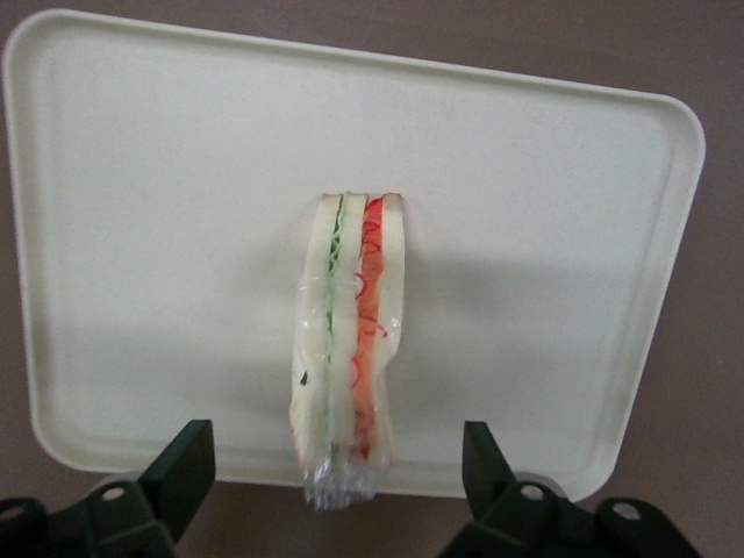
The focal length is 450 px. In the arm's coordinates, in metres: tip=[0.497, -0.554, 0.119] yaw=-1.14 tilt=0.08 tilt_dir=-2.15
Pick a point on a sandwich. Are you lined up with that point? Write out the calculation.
Sandwich: pixel (349, 337)
Spot straight below the gripper: (343, 378)
Error right in the picture ≈ 0.002 m
Error up in the picture ≈ 0.017 m
Picture right, in the arm's axes = (cos(yaw), sin(yaw)) = (cos(-1.14), sin(-1.14)) = (0.418, -0.909)
Picture up, in the arm's axes = (-sin(yaw), cos(yaw)) = (0.909, 0.418)
Move = error right × picture right + error up × picture up = 0.002 × (0.418, -0.909) + 0.017 × (0.909, 0.418) = (0.016, 0.005) m
Goal = tip + move = (0.497, -0.554) + (0.016, 0.005) = (0.513, -0.549) m
Distance to move = √(0.016² + 0.005²) = 0.017 m
Lined up (within 0.02 m)? 0.017 < 0.02, so yes
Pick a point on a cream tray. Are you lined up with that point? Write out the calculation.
Cream tray: pixel (150, 233)
Spot straight below the gripper: (343, 378)
Error right in the picture ≈ -0.110 m
Error up in the picture ≈ 0.059 m
Picture right, in the arm's axes = (cos(yaw), sin(yaw)) = (cos(-1.14), sin(-1.14)) = (0.418, -0.909)
Picture up, in the arm's axes = (-sin(yaw), cos(yaw)) = (0.909, 0.418)
Move = error right × picture right + error up × picture up = -0.110 × (0.418, -0.909) + 0.059 × (0.909, 0.418) = (0.008, 0.125) m
Goal = tip + move = (0.497, -0.554) + (0.008, 0.125) = (0.505, -0.429) m
Distance to move = √(0.008² + 0.125²) = 0.125 m
Lined up (within 0.02 m)? 0.125 ≥ 0.02, so no
